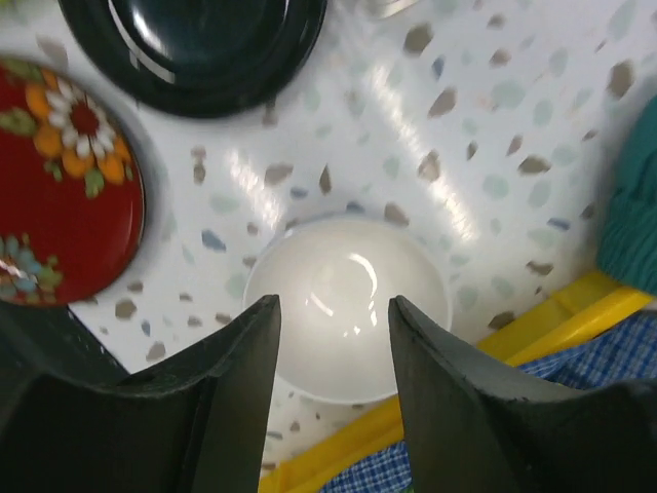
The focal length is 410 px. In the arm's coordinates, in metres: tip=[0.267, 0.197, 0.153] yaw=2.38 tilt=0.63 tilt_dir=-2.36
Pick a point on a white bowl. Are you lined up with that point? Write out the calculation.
White bowl: at (336, 269)
Going straight down, the gripper lands at: (332, 233)
Offset right in the picture ≈ 0.004 m
Offset up in the picture ≈ -0.028 m
Picture right, in the arm's axes = (cos(yaw), sin(yaw)) = (cos(2.38), sin(2.38)) = (-0.724, 0.690)
Picture up, in the arm's axes = (-sin(yaw), cos(yaw)) = (-0.690, -0.724)
Move = offset right × picture right + offset up × picture up = 0.004 × (-0.724, 0.690) + (-0.028) × (-0.690, -0.724) = (0.016, 0.023) m
Target = tip + move = (0.267, 0.197) + (0.016, 0.023) = (0.283, 0.220) m
Length of the move = √(0.016² + 0.023²) = 0.028 m
Lined up (within 0.02 m)? 0.028 ≥ 0.02, so no
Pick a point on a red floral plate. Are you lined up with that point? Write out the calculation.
Red floral plate: at (72, 192)
Going straight down, the gripper lands at: (332, 233)
Offset right in the picture ≈ -0.171 m
Offset up in the picture ≈ 0.029 m
Picture right, in the arm's axes = (cos(yaw), sin(yaw)) = (cos(2.38), sin(2.38)) = (-0.724, 0.690)
Picture up, in the arm's axes = (-sin(yaw), cos(yaw)) = (-0.690, -0.724)
Move = offset right × picture right + offset up × picture up = -0.171 × (-0.724, 0.690) + 0.029 × (-0.690, -0.724) = (0.104, -0.139) m
Target = tip + move = (0.267, 0.197) + (0.104, -0.139) = (0.371, 0.058) m
Length of the move = √(0.104² + (-0.139)²) = 0.174 m
Lined up (within 0.02 m)? 0.174 ≥ 0.02, so no
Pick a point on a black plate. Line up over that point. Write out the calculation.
Black plate: at (89, 21)
Going straight down, the gripper lands at: (332, 233)
Offset right in the picture ≈ -0.134 m
Offset up in the picture ≈ 0.126 m
Picture right, in the arm's axes = (cos(yaw), sin(yaw)) = (cos(2.38), sin(2.38)) = (-0.724, 0.690)
Picture up, in the arm's axes = (-sin(yaw), cos(yaw)) = (-0.690, -0.724)
Move = offset right × picture right + offset up × picture up = -0.134 × (-0.724, 0.690) + 0.126 × (-0.690, -0.724) = (0.010, -0.184) m
Target = tip + move = (0.267, 0.197) + (0.010, -0.184) = (0.277, 0.013) m
Length of the move = √(0.010² + (-0.184)²) = 0.184 m
Lined up already (within 0.02 m)? 0.184 ≥ 0.02, so no
